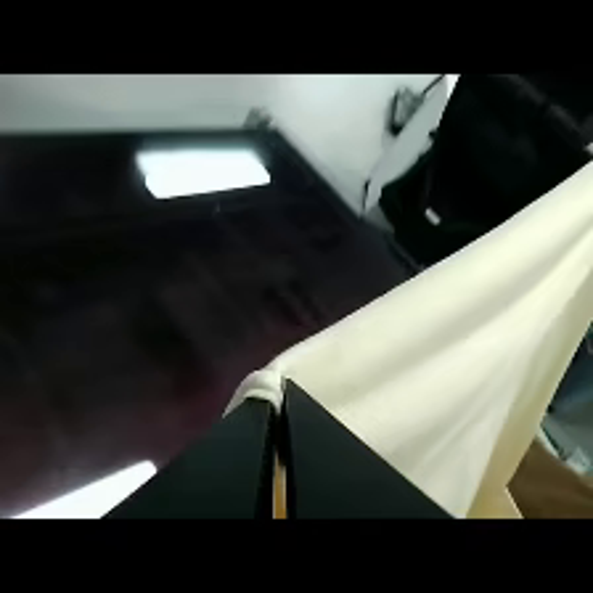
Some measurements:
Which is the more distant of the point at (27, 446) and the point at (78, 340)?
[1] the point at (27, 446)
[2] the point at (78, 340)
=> [2] the point at (78, 340)
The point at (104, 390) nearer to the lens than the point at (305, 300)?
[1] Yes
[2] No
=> [1] Yes
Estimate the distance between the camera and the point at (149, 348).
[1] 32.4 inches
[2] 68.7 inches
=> [1] 32.4 inches
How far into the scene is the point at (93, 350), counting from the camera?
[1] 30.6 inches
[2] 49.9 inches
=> [1] 30.6 inches
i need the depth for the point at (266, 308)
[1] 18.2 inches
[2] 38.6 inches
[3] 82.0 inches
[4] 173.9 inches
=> [2] 38.6 inches
